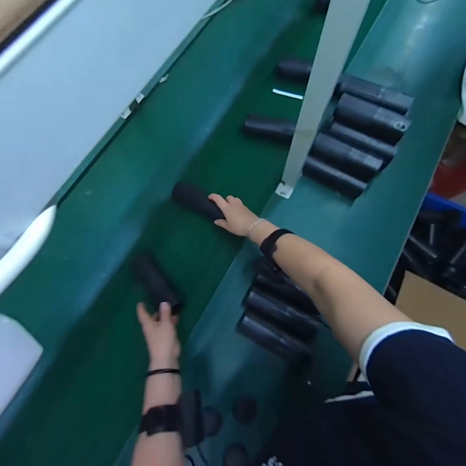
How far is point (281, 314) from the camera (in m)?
0.551
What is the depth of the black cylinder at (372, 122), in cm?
58.8
